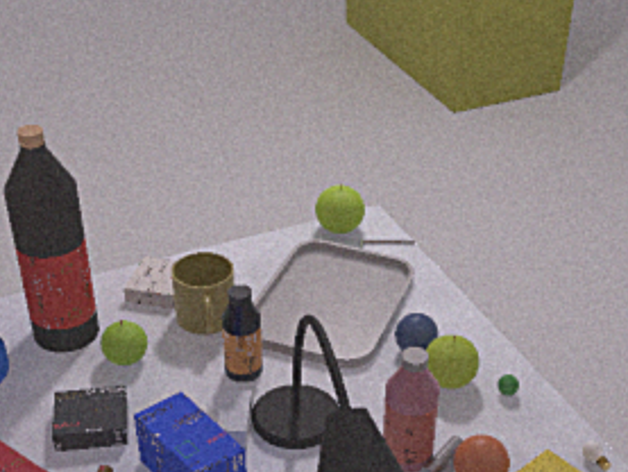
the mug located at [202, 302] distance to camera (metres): 1.45
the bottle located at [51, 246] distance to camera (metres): 1.36
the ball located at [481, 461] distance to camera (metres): 1.20
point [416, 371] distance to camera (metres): 1.19
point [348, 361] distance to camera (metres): 1.42
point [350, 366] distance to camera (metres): 1.42
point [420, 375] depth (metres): 1.20
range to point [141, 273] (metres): 1.56
